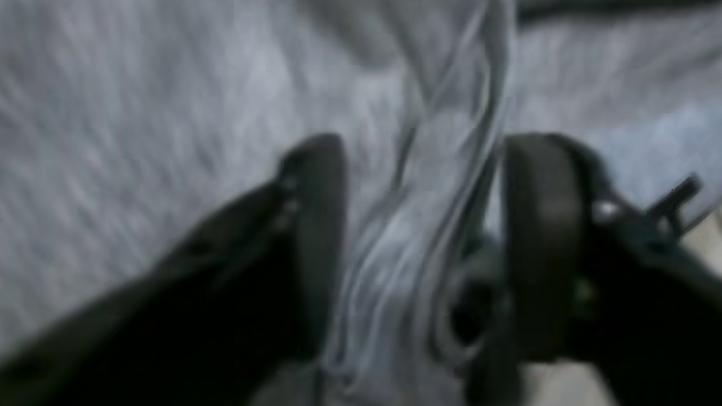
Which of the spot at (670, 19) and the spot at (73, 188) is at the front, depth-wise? spot at (73, 188)
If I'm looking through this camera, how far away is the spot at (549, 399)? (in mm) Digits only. 154
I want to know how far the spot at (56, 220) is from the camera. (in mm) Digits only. 122
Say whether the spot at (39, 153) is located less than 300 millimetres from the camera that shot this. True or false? True
